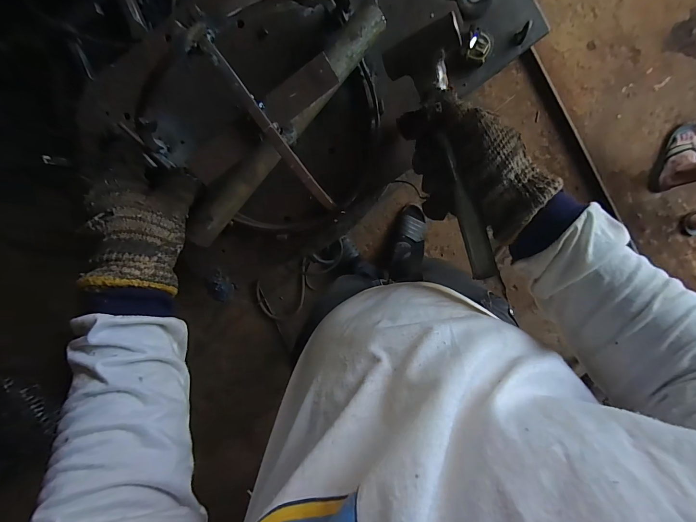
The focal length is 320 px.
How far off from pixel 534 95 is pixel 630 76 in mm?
382

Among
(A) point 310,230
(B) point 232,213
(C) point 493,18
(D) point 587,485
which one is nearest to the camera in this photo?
(D) point 587,485

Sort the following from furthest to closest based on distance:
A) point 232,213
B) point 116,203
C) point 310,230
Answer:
point 310,230
point 232,213
point 116,203

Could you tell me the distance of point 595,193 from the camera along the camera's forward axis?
1155mm

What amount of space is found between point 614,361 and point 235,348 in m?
1.404

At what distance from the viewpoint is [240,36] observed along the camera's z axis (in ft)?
1.171

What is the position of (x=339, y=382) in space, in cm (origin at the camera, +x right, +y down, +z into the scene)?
(-0.6, 9.3, 24.6)

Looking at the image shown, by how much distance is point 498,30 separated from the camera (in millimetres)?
621

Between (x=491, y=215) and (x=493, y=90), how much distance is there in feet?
3.692

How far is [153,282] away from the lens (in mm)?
299

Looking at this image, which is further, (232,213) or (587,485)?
(232,213)

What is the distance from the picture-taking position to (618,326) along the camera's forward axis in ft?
0.827

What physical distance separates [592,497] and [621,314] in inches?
6.77

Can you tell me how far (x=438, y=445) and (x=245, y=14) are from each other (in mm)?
443

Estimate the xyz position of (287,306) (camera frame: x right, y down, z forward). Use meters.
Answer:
(-0.247, 0.185, 1.312)

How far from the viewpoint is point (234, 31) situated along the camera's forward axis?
358 mm

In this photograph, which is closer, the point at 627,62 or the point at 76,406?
the point at 76,406

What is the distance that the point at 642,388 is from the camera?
24.6cm

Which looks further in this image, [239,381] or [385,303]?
[239,381]

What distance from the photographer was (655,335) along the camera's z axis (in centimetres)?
23.8

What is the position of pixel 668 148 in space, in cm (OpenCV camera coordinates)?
(121.7, -42.6, 118.9)

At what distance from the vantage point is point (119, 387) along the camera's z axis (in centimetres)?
26.0

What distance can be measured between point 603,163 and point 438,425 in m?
1.431
